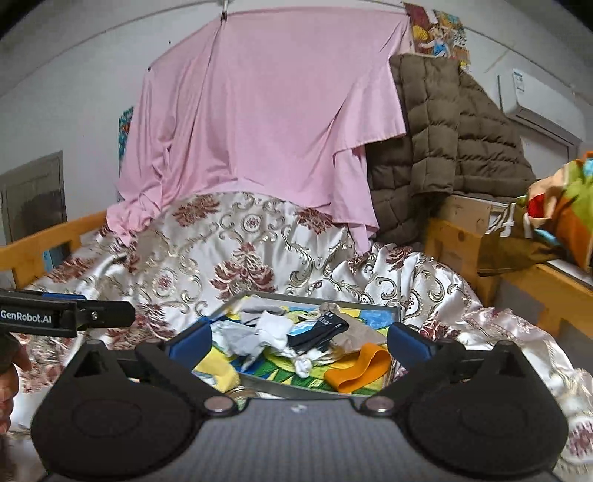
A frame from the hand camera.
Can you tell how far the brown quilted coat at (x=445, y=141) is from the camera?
around 22.8 inches
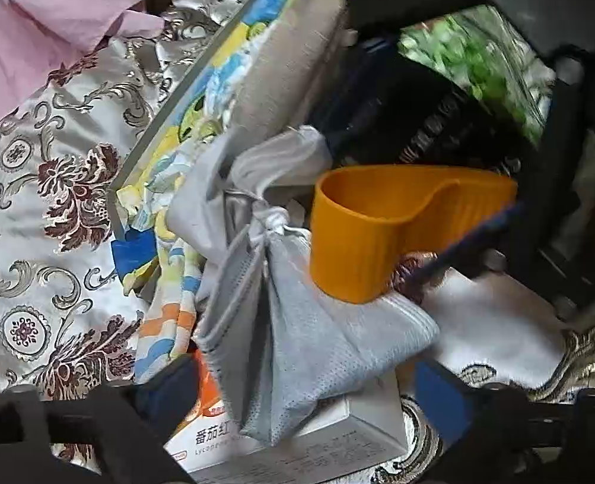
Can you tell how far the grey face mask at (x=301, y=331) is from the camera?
around 6.1 inches
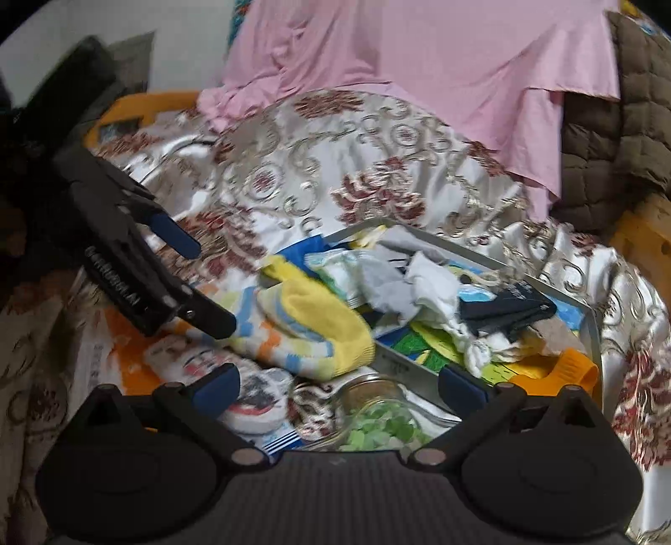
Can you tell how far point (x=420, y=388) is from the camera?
around 8.4 inches
